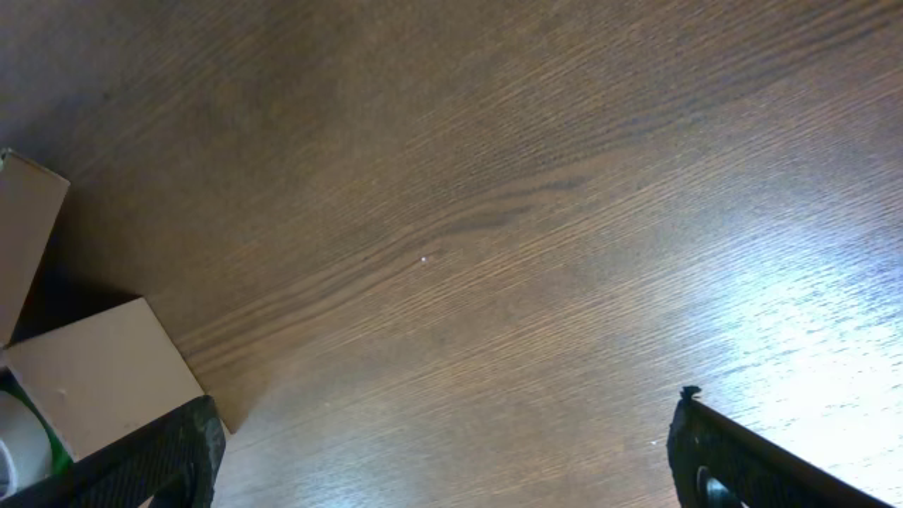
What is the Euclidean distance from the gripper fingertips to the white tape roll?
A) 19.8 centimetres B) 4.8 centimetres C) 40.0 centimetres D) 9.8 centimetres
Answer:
C) 40.0 centimetres
